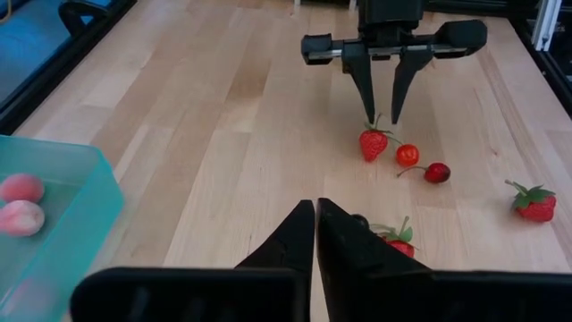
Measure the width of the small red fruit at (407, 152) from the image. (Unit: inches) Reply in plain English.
The true width of the small red fruit at (407, 152) is 1.0 in.
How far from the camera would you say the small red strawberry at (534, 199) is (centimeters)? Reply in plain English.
Measured from the camera, the small red strawberry at (534, 199) is 28.4 cm away.
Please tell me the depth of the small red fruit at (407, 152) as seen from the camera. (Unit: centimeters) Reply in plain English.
The small red fruit at (407, 152) sits 32.6 cm from the camera.
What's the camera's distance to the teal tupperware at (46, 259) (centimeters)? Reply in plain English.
The distance from the camera to the teal tupperware at (46, 259) is 20.8 cm.
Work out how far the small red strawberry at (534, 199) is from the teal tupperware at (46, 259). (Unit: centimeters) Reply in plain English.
Taking depth into account, the small red strawberry at (534, 199) and the teal tupperware at (46, 259) are 42.9 cm apart.
